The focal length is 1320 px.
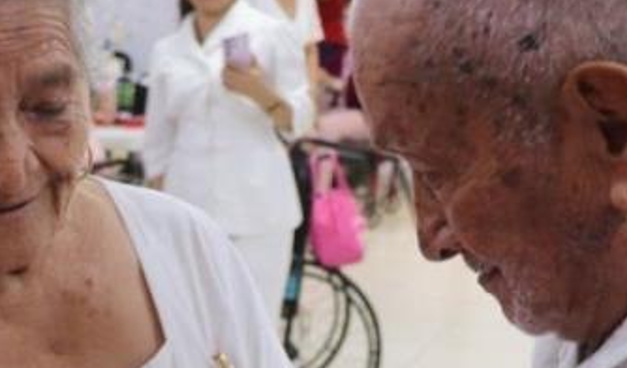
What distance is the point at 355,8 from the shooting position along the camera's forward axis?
101 cm

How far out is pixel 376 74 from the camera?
1.00m

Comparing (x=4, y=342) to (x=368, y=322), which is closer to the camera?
(x=4, y=342)

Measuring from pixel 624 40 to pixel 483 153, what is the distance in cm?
14

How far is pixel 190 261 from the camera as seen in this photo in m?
1.55

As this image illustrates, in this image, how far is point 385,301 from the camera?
255 inches

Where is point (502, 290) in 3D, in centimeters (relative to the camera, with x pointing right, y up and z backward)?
(15, -9, -107)

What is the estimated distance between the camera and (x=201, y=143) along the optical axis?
437 centimetres

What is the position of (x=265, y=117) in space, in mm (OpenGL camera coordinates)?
(-156, 218, -4373)

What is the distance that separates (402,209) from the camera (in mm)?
8749

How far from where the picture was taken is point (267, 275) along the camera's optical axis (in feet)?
14.3

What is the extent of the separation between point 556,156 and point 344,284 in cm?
383

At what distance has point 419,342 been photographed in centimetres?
576

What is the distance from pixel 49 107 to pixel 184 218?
240 mm

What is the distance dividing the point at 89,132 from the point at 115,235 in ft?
0.42

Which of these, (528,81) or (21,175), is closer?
(528,81)

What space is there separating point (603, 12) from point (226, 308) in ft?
2.50

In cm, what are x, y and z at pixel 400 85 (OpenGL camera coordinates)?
(6, 7, -98)

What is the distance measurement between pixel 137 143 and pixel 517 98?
5.15 meters

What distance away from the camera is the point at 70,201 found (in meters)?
1.52

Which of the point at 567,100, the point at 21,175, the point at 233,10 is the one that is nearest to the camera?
the point at 567,100

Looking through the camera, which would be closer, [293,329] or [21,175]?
[21,175]

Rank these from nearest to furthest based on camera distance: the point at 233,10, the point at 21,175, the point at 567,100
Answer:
1. the point at 567,100
2. the point at 21,175
3. the point at 233,10
